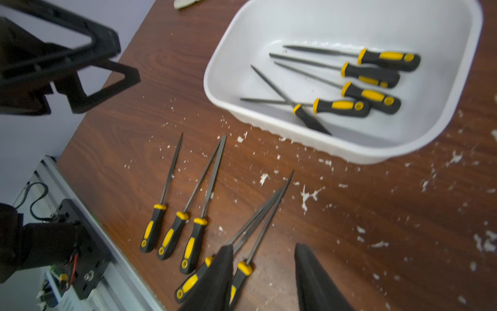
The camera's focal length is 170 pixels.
whats the distance to the white storage box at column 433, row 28 from the gripper fingers
Reply in plain English.
Answer: I'd put it at 238mm.
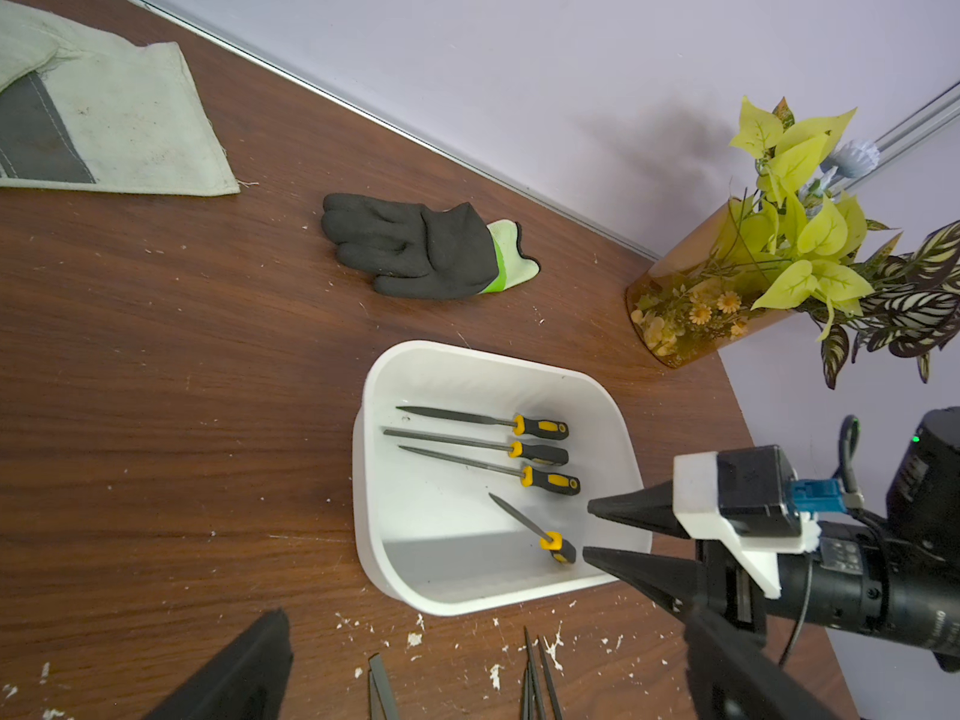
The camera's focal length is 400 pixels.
whats the distance to the white storage box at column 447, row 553 from the gripper fingers
Reply in plain English.
Answer: I'd put it at 216mm.
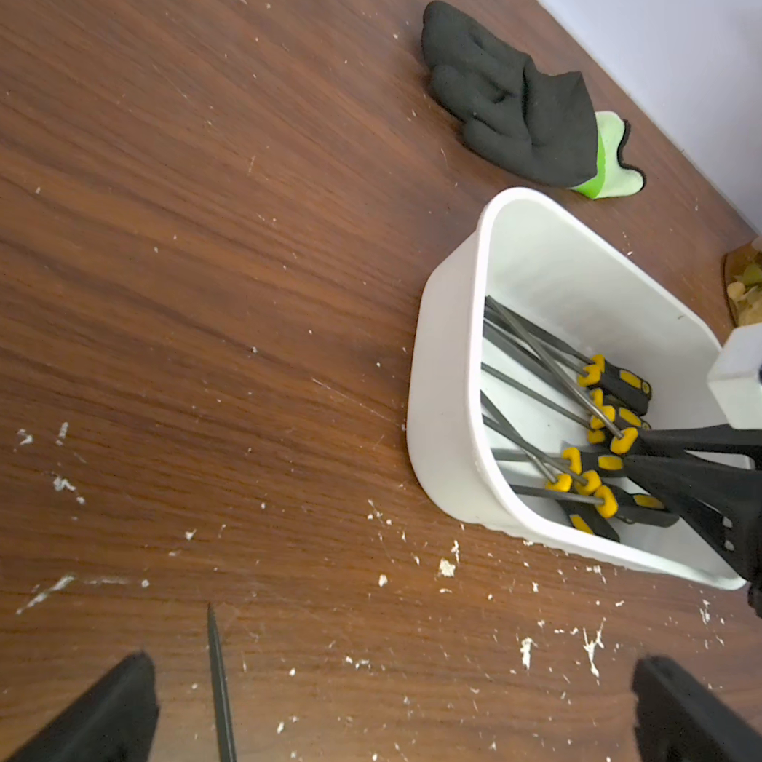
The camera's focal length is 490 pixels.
whats the distance to the white storage box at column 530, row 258 from the gripper fingers
Reply in plain English.
Answer: I'd put it at 242mm.
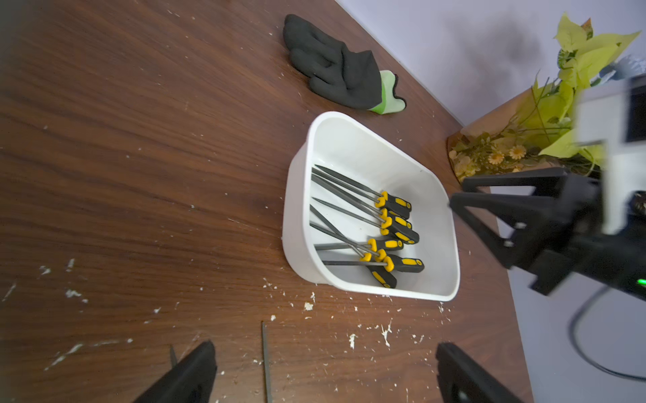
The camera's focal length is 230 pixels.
whats the distance to the black glove from the gripper fingers
Reply in plain English.
Answer: I'd put it at 352mm.
